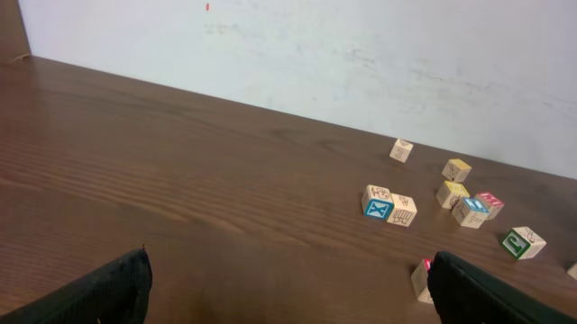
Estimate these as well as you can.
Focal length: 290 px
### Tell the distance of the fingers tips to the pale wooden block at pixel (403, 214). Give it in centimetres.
About 31.5 centimetres.

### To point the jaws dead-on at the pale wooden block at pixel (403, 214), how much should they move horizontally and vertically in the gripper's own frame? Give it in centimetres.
14.4 centimetres right, 15.2 centimetres down.

